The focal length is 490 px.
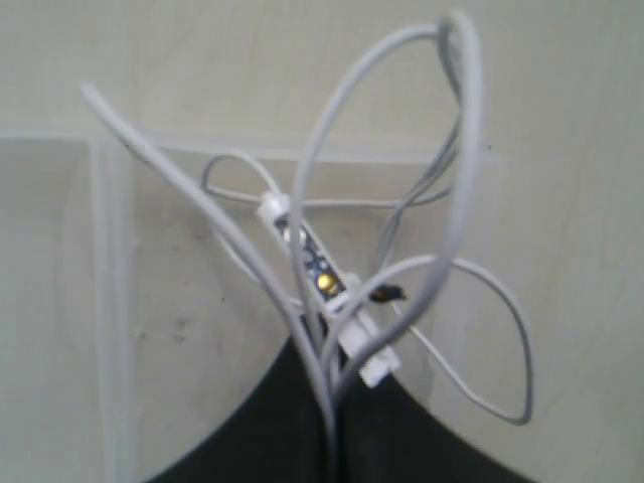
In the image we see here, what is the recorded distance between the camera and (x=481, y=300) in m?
0.15

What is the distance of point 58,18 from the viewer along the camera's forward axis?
0.11 metres

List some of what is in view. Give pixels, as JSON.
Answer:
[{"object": "inline remote", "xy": [320, 270]}, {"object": "clear case", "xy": [182, 303]}, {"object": "white earphone cable", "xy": [458, 151]}]

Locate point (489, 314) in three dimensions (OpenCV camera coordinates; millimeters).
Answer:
(52, 29, 154)

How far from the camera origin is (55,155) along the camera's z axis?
120 mm

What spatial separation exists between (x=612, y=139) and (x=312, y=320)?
10.4 centimetres

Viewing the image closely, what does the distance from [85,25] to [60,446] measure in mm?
114

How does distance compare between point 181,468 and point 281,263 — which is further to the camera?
point 281,263

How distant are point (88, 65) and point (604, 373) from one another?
181 millimetres

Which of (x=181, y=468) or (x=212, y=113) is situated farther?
(x=212, y=113)

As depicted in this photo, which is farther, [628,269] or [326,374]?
[628,269]

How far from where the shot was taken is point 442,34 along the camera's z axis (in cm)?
12.7

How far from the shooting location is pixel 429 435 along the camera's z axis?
6.9 centimetres

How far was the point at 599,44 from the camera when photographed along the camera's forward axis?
13.6cm

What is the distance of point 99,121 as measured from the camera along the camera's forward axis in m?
0.12

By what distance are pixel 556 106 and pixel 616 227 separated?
4.5cm

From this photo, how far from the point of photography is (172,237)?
131mm

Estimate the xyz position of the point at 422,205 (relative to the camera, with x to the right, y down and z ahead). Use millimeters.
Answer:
(29, -4, 140)
